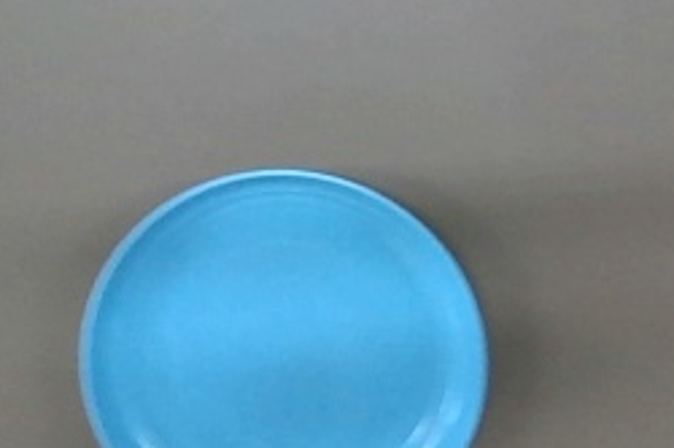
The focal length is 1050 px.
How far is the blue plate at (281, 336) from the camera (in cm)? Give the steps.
Real size: about 19.9 cm
Edge pixels: (82, 362), (486, 362)
Apparent size = 486 - 82 = 404 px
Distance from the camera = focal length * real size / apparent size = 1050 * 19.9 / 404 = 51.7 cm
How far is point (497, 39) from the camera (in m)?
0.510
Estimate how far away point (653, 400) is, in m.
0.540
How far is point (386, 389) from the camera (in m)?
0.531
